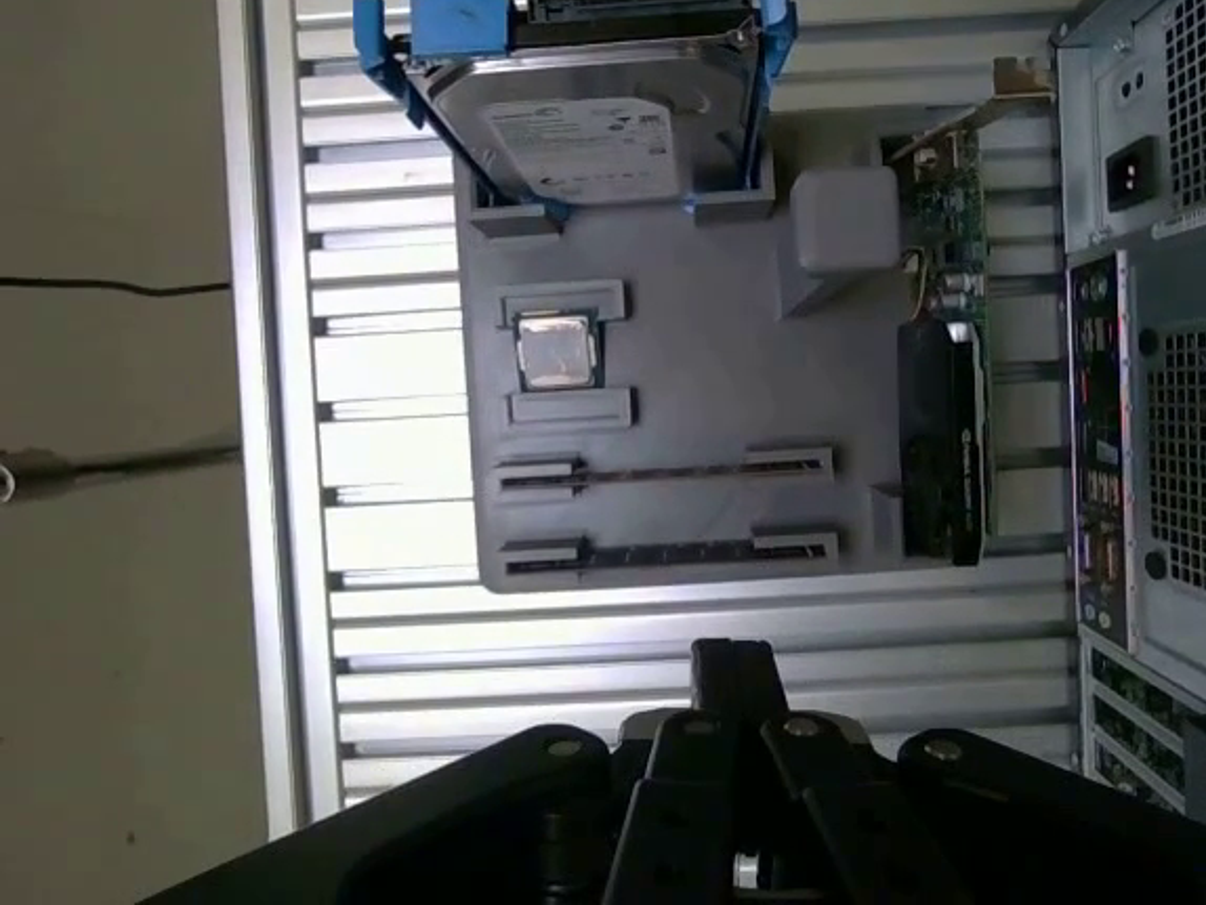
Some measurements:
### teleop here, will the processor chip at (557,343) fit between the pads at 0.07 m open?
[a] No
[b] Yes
b

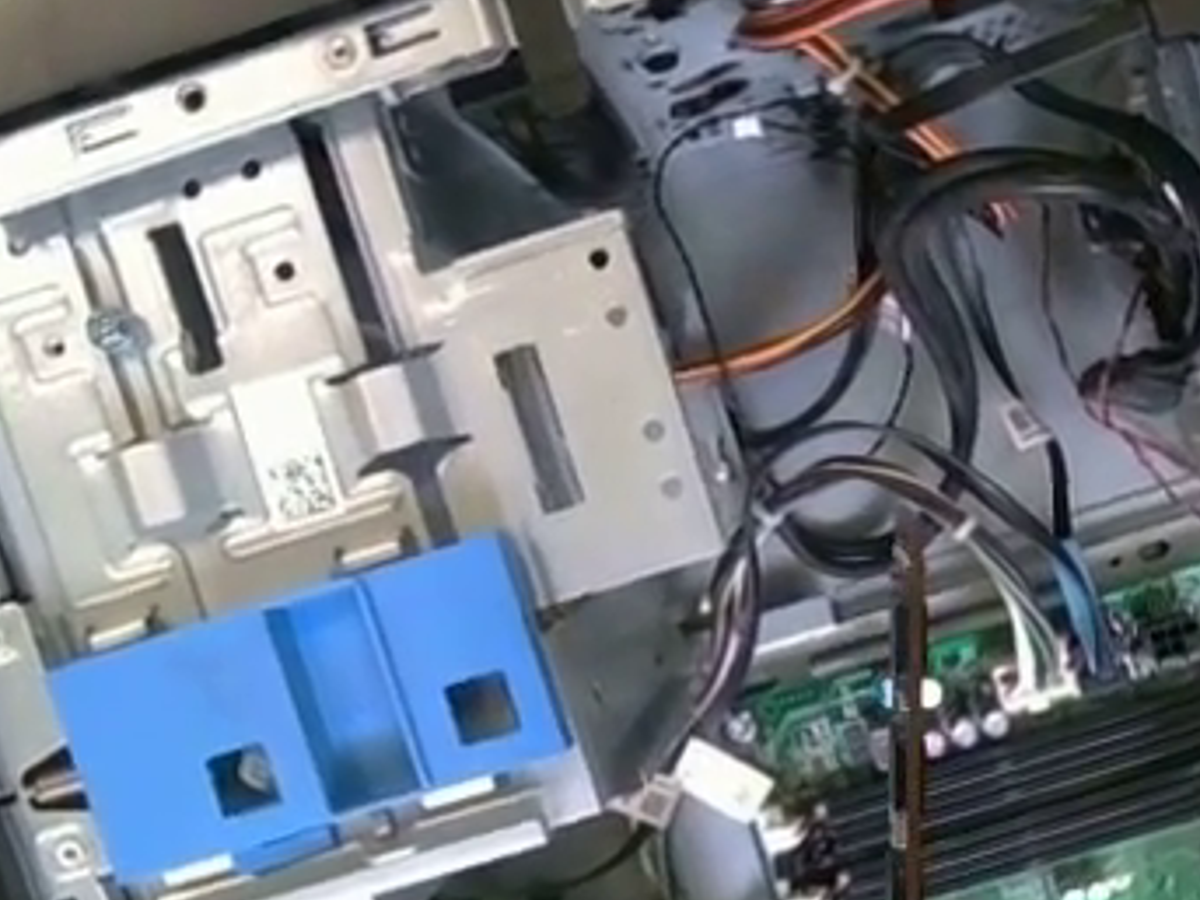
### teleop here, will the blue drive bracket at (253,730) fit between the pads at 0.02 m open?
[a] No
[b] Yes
a

